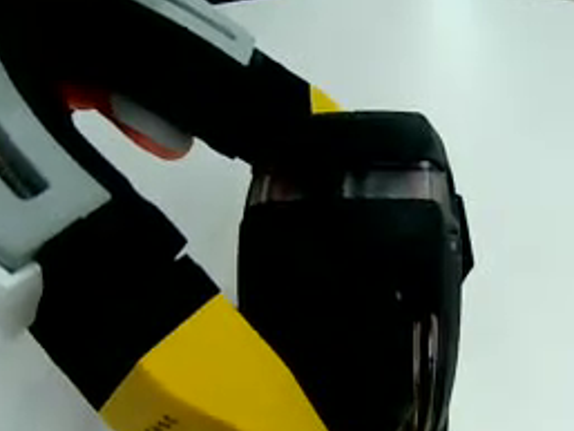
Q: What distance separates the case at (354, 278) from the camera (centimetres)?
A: 8.1 centimetres
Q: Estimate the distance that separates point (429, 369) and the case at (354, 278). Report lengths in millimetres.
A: 22 millimetres
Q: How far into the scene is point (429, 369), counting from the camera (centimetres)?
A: 8.0 centimetres
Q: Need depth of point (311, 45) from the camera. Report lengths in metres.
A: 0.334 metres
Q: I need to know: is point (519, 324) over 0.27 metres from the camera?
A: no
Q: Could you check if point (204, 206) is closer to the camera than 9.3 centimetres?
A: no
